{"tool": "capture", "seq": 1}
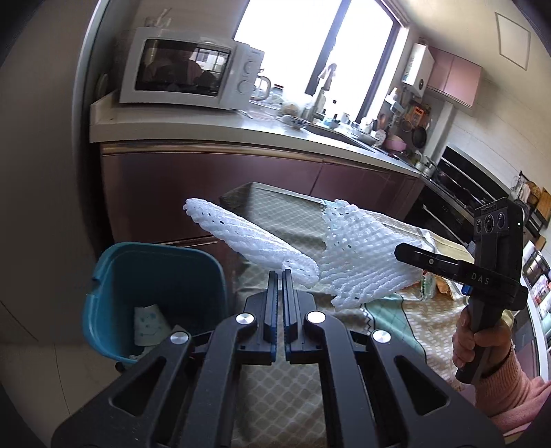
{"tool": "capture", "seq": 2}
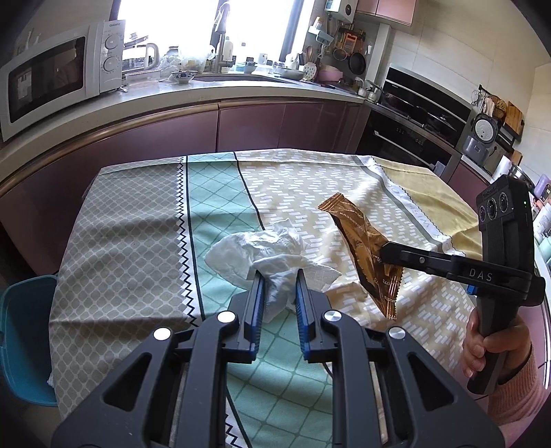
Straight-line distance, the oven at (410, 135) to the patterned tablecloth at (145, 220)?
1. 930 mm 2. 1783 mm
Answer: 2
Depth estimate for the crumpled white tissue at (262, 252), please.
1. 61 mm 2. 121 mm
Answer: 2
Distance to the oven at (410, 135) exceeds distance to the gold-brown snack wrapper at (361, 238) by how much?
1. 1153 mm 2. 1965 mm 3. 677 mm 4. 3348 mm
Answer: 1
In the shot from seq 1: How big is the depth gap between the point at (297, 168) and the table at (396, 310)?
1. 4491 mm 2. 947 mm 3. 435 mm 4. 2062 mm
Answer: 3
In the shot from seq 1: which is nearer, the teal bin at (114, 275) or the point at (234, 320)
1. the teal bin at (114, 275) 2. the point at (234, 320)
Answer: 2
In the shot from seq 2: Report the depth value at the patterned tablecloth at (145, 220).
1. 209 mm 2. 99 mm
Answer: 1
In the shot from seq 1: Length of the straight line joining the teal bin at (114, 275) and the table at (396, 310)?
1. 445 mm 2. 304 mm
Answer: 1
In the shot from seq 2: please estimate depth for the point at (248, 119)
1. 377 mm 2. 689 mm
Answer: 2
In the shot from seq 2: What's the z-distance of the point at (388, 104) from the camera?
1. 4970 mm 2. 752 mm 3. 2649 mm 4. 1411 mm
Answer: 4
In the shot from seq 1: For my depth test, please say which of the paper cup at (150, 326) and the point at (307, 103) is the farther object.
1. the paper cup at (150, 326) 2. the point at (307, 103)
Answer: 2
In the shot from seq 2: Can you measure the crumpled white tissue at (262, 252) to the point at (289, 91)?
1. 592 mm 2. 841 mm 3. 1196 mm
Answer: 2
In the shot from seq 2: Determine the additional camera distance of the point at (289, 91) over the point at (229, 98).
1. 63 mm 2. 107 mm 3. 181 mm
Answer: 3
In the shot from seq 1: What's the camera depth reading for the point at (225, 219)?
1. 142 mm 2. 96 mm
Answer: 1
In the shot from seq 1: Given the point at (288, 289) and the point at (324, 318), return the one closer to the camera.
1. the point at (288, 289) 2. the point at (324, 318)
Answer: 2
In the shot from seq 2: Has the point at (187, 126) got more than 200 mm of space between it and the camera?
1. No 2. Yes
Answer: 2
